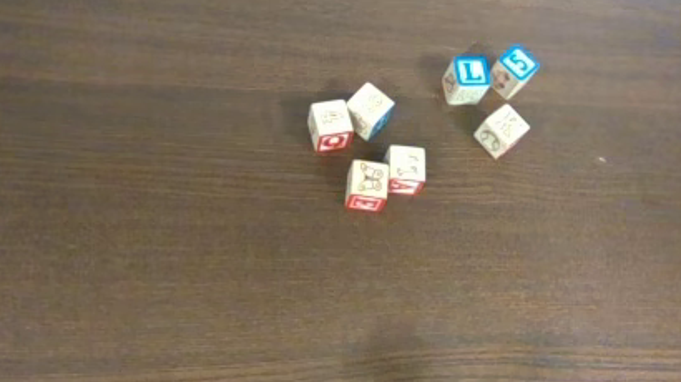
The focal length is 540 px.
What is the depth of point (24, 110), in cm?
44.3
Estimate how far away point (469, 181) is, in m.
0.485
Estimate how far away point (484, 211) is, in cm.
47.8
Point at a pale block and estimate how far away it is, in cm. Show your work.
Location: (369, 103)
Edges: (354, 126), (385, 95)
Apparent size = √((385 − 354)² + (126 − 95)²) = 44 px
Actual size ≈ 3.8 cm
Distance from the camera = focal length × actual size / apparent size = 540 × 3.8 / 44 = 46.6 cm
